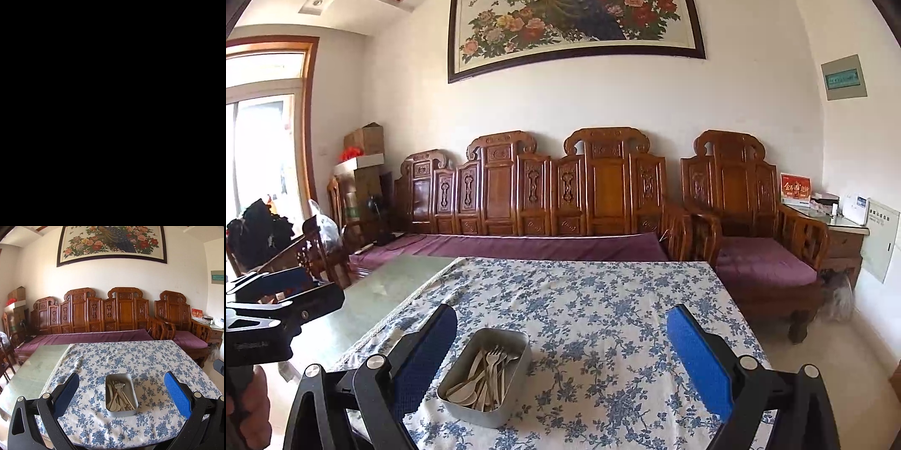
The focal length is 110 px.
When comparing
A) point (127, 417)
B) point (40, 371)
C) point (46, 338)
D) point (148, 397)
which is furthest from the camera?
point (46, 338)

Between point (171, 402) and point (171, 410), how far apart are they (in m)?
0.047

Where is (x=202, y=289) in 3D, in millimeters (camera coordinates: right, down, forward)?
(1718, -997, 1344)

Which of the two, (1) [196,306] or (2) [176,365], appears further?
(1) [196,306]

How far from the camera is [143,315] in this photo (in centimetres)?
153.0

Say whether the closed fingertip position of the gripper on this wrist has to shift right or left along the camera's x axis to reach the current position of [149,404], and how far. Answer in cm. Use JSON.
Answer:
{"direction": "right", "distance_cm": 14.3}

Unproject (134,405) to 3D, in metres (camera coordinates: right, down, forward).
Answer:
(0.090, 0.284, 0.376)

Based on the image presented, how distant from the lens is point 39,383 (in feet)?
1.599

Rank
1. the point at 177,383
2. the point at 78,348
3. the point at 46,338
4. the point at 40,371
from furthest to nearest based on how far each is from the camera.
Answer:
the point at 46,338
the point at 78,348
the point at 40,371
the point at 177,383

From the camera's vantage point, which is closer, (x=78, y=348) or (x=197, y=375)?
(x=197, y=375)

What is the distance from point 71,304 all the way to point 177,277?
1817mm

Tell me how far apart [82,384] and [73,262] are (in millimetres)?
1740

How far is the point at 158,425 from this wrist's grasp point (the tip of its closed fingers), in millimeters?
355

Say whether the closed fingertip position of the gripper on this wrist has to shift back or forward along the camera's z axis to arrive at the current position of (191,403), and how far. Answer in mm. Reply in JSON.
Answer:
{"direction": "back", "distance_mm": 77}

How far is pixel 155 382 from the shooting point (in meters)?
0.490

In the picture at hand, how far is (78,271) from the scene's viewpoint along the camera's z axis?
1391mm

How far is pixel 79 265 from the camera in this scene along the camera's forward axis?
1.349m

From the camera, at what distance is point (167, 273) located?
1.334m

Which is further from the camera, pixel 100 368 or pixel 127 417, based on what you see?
pixel 100 368

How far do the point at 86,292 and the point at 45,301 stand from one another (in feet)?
2.602

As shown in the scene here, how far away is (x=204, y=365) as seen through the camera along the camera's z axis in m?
1.164

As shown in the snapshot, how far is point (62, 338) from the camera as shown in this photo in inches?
55.73

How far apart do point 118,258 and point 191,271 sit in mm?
1350

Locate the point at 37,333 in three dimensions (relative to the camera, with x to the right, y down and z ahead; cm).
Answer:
(-139.7, -10.0, 162.2)

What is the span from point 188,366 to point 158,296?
1.305 m

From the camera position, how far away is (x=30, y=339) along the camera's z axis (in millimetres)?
1433

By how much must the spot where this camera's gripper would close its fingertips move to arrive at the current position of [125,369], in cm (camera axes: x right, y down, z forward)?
(6.9, 14.5, 48.3)
